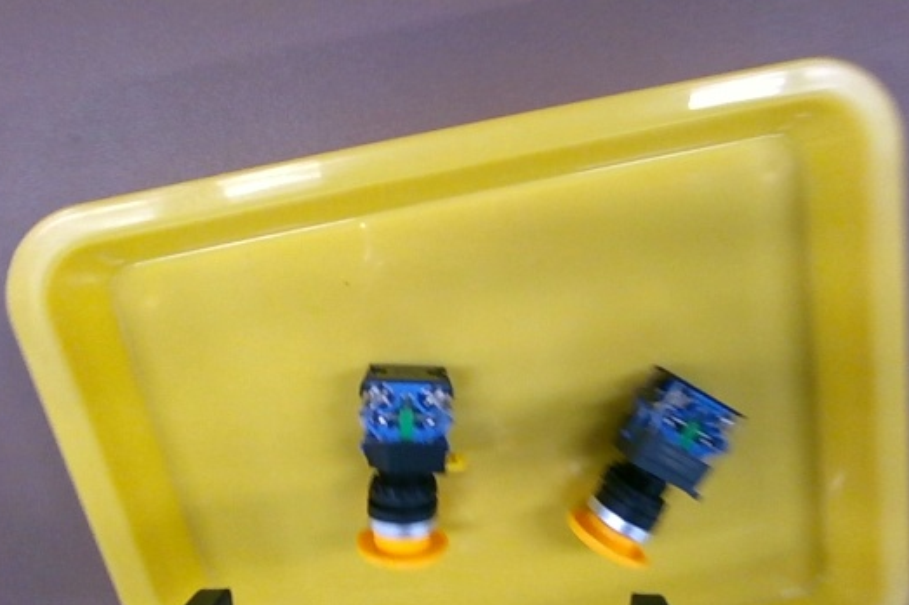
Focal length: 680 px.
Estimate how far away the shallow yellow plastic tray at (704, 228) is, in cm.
27.2
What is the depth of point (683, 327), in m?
0.291
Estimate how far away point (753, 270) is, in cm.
28.7
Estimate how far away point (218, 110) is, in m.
0.256
